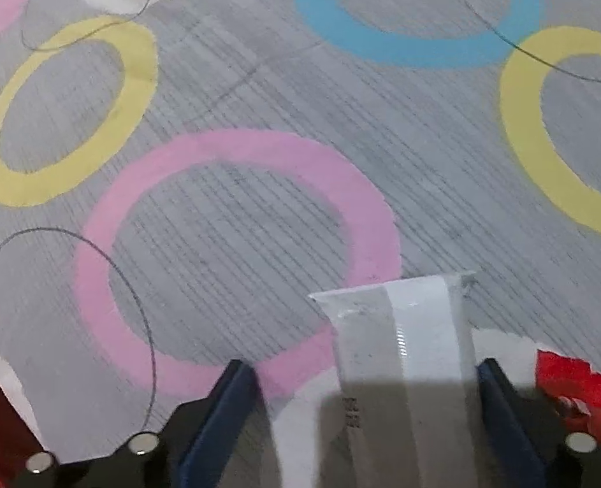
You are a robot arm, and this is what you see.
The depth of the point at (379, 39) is 0.136 meters.
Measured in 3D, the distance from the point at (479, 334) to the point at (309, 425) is 0.063 meters.
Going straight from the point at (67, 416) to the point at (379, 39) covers 0.197 meters.
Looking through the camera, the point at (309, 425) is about 0.117 meters away.
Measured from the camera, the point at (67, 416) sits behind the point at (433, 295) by 0.029 meters.
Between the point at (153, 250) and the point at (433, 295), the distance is 0.095 meters.
